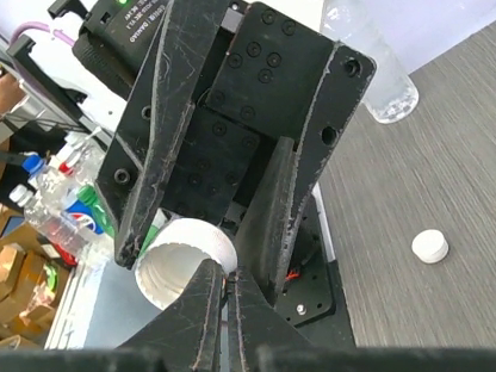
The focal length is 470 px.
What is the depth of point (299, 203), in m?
0.174
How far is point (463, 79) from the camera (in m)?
0.583
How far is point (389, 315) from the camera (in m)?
0.443
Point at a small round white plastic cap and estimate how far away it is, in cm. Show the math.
Pixel: (428, 246)
Endpoints: (416, 256), (444, 237)
Size in the image = sqrt((444 - 416)^2 + (256 - 237)^2) = 34 px
Real size: about 3.1 cm
Depth = focal length * real size / size in the image = 470 * 3.1 / 34 = 42.9 cm
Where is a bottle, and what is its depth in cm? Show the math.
Pixel: (57, 229)
Endpoints: (9, 194), (84, 247)
Size in the image = sqrt((84 - 9)^2 + (247 - 194)^2) = 92 px
Real size: about 17.5 cm
Depth = focal length * real size / size in the image = 470 * 17.5 / 92 = 89.4 cm
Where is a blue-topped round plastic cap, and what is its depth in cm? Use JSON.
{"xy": [33, 163], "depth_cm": 76.2}
